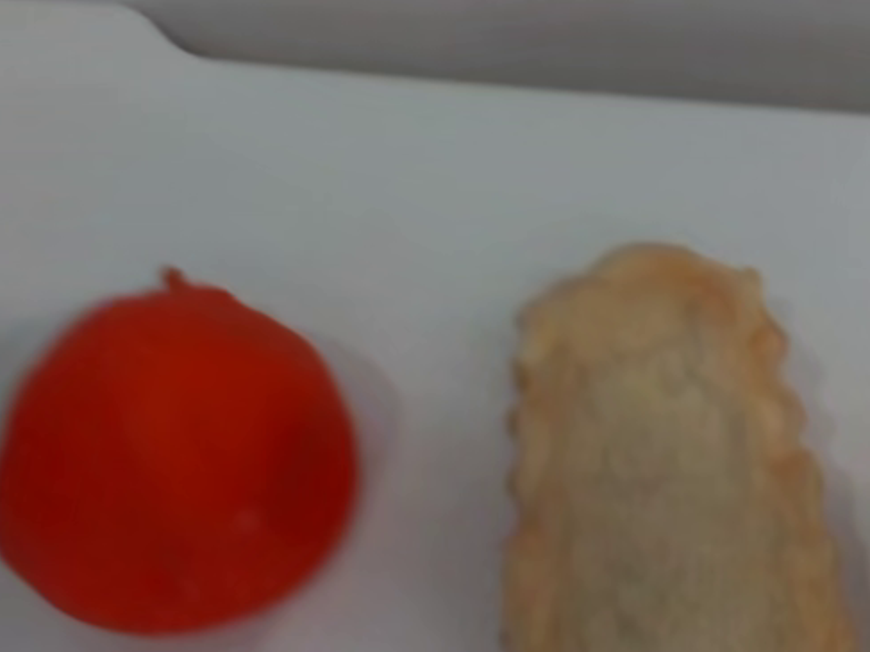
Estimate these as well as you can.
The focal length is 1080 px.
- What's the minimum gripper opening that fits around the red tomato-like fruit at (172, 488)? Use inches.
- 3.4 inches.
